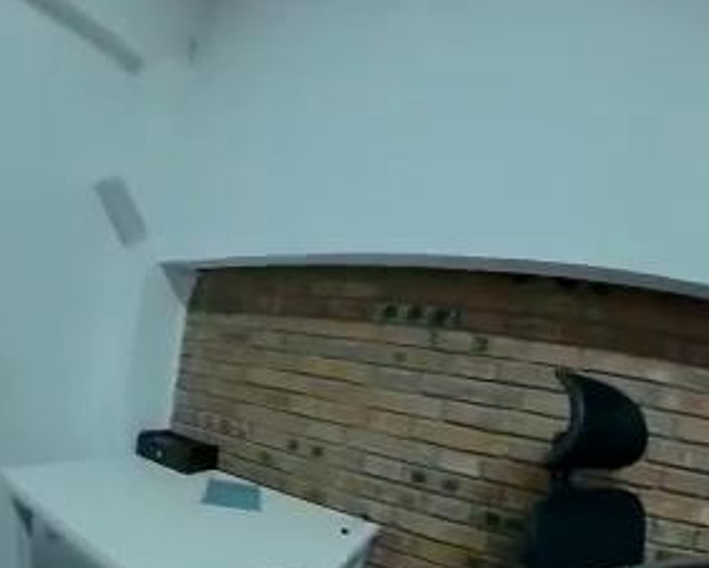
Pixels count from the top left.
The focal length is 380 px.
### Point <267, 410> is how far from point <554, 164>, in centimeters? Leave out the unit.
98.4

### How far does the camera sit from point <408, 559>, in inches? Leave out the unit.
31.7

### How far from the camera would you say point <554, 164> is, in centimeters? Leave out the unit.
87.1

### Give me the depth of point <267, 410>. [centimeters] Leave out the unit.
106.8

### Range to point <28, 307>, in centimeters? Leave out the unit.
84.5

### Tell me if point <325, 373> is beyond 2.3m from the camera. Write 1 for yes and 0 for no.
0

